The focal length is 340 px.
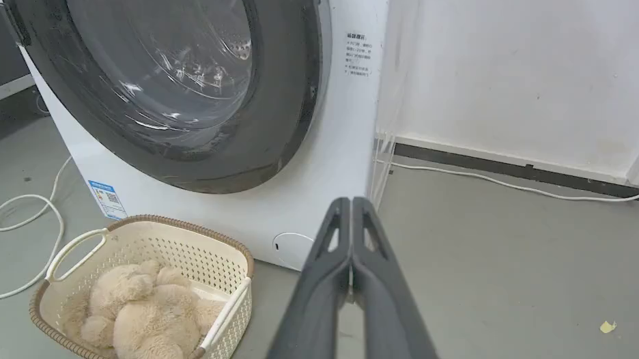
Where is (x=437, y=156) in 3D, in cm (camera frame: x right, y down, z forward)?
(35.5, -7.0, 99.1)

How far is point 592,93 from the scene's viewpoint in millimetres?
762

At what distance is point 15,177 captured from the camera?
0.98 metres

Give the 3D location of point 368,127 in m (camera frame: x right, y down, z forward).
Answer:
(0.064, -0.068, 0.431)

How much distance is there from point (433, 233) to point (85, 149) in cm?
75.5

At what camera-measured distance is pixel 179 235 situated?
627mm

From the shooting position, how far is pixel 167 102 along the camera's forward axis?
22.44 inches

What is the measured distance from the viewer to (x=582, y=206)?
849 mm

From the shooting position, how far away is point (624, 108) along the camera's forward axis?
2.470 ft

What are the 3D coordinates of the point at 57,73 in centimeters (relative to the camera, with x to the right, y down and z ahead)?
(-39.7, -16.1, 52.8)

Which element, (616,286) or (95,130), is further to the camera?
(616,286)

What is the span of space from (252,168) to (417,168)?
64.4cm

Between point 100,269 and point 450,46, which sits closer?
point 100,269

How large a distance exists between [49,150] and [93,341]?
32.72 inches

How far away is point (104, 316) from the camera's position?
540 mm

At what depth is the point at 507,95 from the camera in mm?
835

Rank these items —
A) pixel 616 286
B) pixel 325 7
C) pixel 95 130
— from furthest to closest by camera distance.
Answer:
pixel 616 286 → pixel 95 130 → pixel 325 7

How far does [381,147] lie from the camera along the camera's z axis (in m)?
0.54

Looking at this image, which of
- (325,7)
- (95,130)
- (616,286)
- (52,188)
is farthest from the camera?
(52,188)

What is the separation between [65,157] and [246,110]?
0.91 metres

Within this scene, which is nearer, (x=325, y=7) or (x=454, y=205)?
(x=325, y=7)

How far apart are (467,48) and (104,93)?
2.545ft

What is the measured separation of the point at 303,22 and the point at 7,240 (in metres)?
0.88
